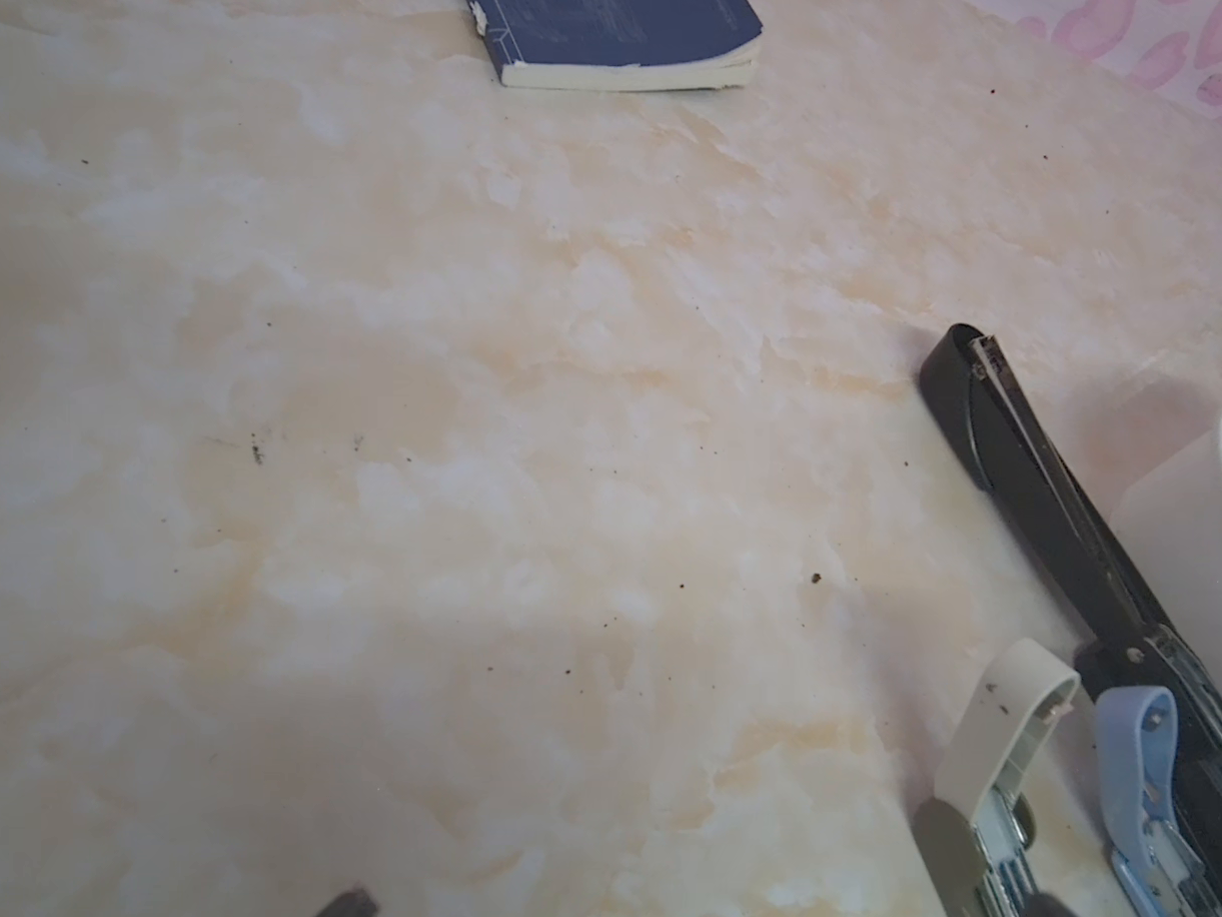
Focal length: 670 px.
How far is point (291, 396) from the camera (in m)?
0.204
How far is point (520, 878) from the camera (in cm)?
17.7
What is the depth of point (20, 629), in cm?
16.0
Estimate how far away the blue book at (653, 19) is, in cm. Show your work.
Physical span ≈ 13.1 cm
Edge pixels: (473, 19), (757, 19)
Apparent span = 757 − 473 = 284 px
Depth = focal length × physical span / apparent span = 670 × 13.1 / 284 = 30.9 cm
